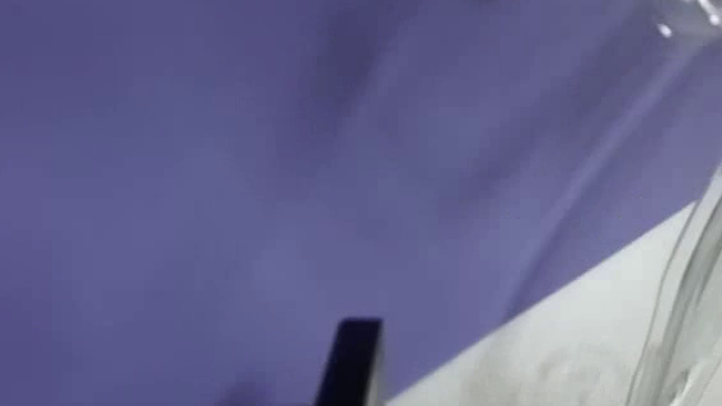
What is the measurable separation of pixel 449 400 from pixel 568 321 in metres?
0.052

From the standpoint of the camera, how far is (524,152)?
22.7cm

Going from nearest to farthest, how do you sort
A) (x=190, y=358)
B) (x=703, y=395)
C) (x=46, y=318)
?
1. (x=46, y=318)
2. (x=190, y=358)
3. (x=703, y=395)

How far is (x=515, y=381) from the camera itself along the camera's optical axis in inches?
9.51

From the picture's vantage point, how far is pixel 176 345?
6.43 inches

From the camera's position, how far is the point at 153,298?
15.9cm

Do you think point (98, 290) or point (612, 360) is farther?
point (612, 360)

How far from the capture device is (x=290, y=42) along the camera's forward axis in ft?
0.557

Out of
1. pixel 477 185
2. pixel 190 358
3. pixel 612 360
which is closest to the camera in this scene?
pixel 190 358

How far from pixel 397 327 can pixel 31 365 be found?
0.082 m

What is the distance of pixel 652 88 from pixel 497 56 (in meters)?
0.076

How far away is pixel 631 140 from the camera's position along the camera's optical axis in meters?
0.264

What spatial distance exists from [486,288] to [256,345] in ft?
0.230

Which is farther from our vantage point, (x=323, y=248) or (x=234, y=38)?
(x=323, y=248)

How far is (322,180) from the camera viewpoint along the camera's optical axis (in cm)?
18.1

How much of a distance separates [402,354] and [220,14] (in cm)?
8.6

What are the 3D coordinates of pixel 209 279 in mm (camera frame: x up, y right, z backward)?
(-13, -26, -166)

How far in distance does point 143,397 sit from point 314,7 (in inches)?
2.94

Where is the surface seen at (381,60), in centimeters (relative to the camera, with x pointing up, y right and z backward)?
(2.8, 0.4, -18.6)

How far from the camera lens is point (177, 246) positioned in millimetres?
160

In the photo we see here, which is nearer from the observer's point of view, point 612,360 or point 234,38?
point 234,38

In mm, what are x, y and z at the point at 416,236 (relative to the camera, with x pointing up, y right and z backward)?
(-7, 12, -203)

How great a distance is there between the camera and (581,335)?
26.2cm
